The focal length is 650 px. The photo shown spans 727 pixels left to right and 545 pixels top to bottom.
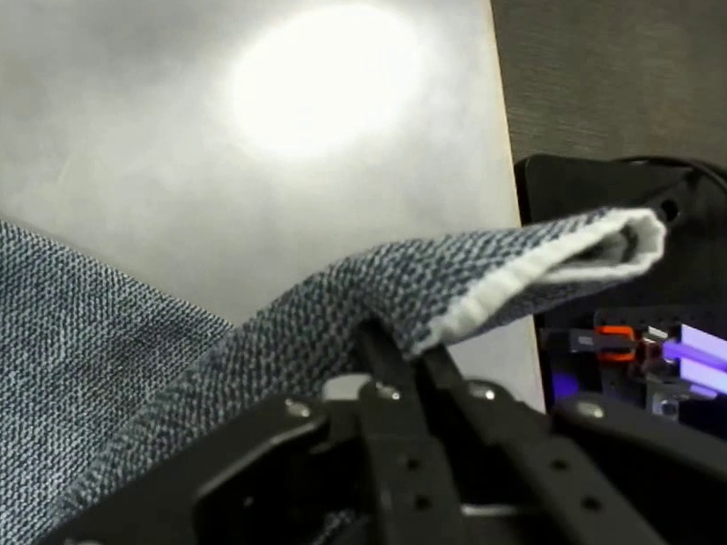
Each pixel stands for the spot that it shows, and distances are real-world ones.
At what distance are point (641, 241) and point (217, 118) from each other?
0.946 feet

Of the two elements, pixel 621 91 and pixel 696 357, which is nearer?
pixel 696 357

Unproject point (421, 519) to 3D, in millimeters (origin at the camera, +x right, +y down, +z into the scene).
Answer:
(7, 32, 86)

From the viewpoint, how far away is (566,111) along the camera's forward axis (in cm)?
197.8

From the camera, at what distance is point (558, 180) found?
59.6 cm

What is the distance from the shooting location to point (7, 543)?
0.27 m

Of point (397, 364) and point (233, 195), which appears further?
point (233, 195)

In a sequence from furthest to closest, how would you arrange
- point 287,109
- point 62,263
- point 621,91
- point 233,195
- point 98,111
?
point 621,91 → point 287,109 → point 233,195 → point 98,111 → point 62,263

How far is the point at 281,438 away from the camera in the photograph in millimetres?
109

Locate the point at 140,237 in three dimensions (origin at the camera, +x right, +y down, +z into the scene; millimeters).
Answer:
(-123, -20, 346)

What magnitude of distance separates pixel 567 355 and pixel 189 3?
403 mm

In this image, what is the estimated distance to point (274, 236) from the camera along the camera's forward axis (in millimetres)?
395

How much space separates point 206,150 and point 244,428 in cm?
29.6

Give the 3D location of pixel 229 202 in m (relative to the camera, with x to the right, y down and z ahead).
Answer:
(-0.080, -0.042, 0.382)

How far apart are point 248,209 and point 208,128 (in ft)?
0.18

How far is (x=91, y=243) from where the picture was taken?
0.33 m

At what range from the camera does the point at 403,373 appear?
0.14 meters

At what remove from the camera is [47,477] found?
284 millimetres

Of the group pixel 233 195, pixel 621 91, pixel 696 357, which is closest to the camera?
pixel 233 195

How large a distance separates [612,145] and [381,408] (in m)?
2.13

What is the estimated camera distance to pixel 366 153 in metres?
0.45

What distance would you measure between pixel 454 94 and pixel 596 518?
45.1cm

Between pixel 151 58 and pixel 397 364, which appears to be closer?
pixel 397 364
